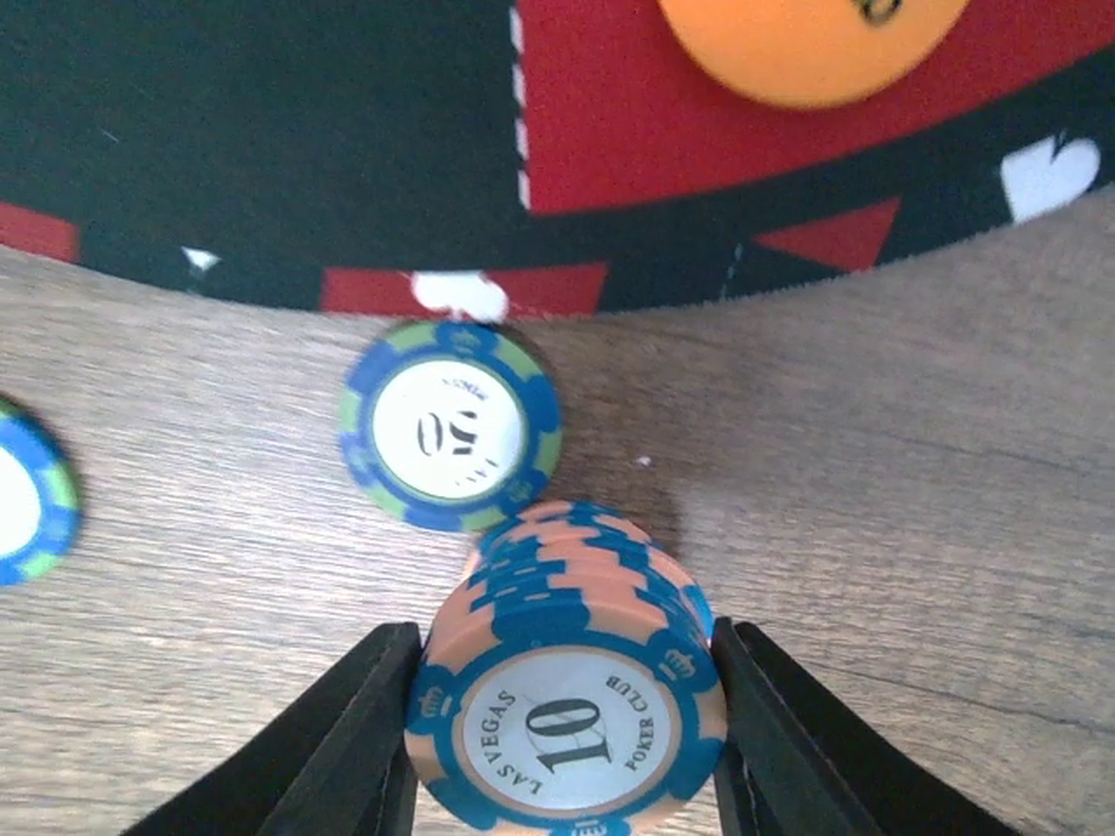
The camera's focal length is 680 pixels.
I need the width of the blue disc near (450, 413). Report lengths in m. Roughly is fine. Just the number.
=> 0.04
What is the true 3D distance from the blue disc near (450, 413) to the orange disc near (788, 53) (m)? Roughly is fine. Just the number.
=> 0.08
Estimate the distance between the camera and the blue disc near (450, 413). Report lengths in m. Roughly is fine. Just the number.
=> 0.12
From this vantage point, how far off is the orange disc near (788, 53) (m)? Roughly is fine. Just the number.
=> 0.10
